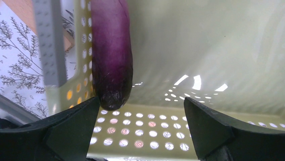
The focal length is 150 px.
Should the end effector go left or right so it's aligned with the grey block seen at (50,43)? Format: JSON
=> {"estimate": "left"}
With respect to the gripper, is the purple eggplant seen at (112,60) located on the left or on the right? Format: JSON
=> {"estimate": "left"}
